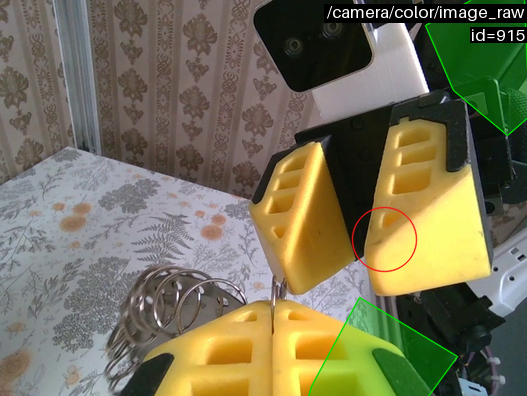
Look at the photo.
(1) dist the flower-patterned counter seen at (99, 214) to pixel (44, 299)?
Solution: 18.3 cm or so.
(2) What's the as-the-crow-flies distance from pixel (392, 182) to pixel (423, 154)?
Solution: That's roughly 1.5 cm.
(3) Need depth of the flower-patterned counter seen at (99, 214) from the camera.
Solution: Close to 57.8 cm.
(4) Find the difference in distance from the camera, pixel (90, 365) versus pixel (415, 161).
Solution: By about 27.6 cm.
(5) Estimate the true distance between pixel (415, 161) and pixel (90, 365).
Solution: It's about 43.3 cm.
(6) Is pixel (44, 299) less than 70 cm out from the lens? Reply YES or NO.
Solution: YES
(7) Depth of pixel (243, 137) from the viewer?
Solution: The depth is 69.9 cm.
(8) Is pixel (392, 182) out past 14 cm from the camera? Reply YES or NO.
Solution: NO
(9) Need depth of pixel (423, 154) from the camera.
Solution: 10.2 cm or so.
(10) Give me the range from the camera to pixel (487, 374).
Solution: The depth is 47.3 cm.
